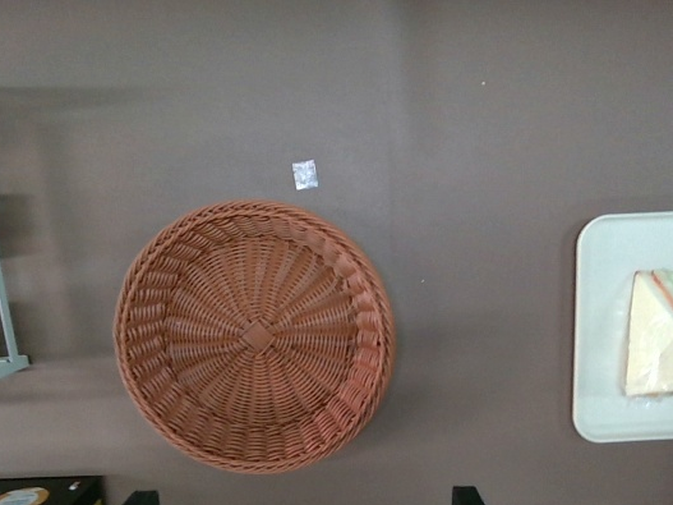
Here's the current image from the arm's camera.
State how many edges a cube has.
Twelve edges
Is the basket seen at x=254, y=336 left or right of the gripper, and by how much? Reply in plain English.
Seen from the wrist camera, the basket seen at x=254, y=336 is offset from the fingertips by 8.2 centimeters to the left.
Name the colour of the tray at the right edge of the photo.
White
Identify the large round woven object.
It is a wicker basket.
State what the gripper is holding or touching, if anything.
The gripper isn't holding or touching anything.
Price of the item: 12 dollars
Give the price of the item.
12 dollars
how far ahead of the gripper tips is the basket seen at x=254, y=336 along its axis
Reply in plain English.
In the gripper's forward direction, the gap from the tips to the basket seen at x=254, y=336 measures 39.6 centimeters.
